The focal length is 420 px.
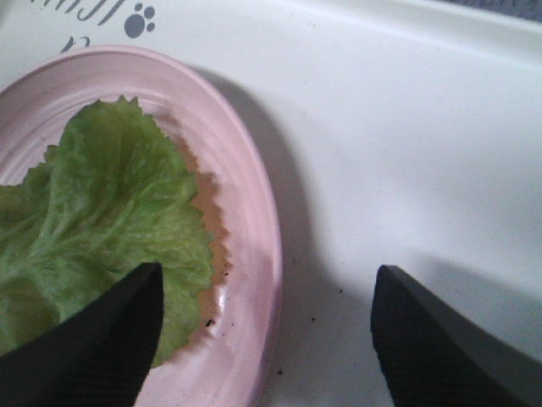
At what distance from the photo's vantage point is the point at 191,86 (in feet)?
0.59

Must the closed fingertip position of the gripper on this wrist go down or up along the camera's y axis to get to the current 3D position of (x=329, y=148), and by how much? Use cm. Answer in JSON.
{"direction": "up", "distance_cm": 4.6}

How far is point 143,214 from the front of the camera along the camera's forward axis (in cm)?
17.0

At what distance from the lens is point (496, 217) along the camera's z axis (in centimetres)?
14.3

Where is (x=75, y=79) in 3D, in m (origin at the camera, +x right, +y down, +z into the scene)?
(-0.096, -0.053, 0.206)

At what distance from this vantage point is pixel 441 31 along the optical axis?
0.535 feet

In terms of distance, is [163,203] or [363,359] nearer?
[363,359]

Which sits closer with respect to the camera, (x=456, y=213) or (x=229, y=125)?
(x=456, y=213)

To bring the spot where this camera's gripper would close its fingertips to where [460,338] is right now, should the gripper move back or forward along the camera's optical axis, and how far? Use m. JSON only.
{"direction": "back", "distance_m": 0.040}

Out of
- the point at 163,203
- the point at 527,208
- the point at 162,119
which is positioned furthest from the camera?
the point at 162,119

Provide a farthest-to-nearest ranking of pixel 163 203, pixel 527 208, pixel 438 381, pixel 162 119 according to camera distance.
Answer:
pixel 162 119
pixel 163 203
pixel 527 208
pixel 438 381

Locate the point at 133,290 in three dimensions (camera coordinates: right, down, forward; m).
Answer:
(-0.032, 0.024, 0.097)

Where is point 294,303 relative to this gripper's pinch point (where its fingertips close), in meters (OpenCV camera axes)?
(0.008, 0.014, 0.039)

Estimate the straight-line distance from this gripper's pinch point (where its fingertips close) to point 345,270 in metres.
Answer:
0.04

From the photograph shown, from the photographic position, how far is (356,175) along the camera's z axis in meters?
0.16

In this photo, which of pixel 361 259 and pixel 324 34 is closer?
pixel 361 259

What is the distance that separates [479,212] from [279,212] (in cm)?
7.3

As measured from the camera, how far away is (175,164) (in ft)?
0.58

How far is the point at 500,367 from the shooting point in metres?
0.07

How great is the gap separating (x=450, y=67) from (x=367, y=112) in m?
0.03

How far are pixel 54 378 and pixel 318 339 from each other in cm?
10.6

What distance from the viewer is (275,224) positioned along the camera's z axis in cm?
15.2

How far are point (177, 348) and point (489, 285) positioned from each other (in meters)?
0.11

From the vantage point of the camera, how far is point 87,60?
0.20 meters

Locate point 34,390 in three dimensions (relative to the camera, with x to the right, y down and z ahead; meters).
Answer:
(-0.034, 0.029, 0.060)

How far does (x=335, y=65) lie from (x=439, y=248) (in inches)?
3.30

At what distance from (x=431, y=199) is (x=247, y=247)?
7.2 centimetres
